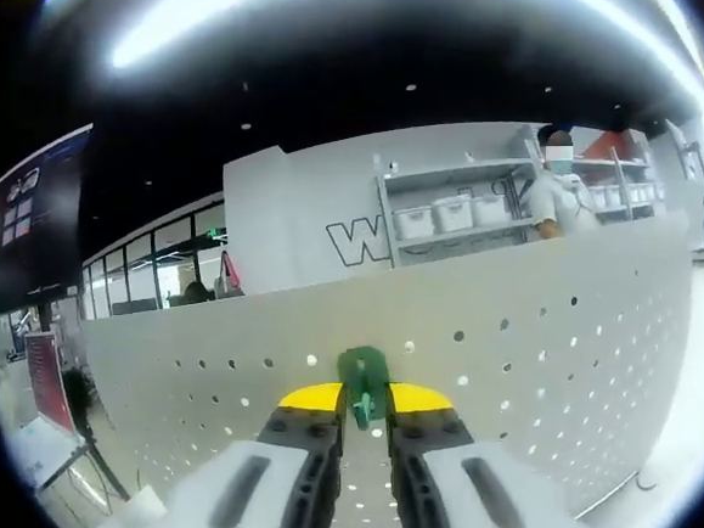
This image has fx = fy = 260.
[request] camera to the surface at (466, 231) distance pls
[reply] approximately 1.90 m
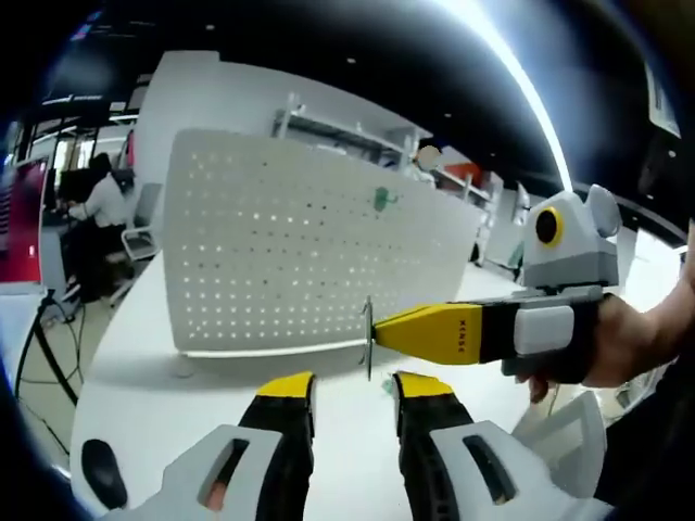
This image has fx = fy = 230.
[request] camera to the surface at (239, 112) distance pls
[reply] approximately 1.99 m
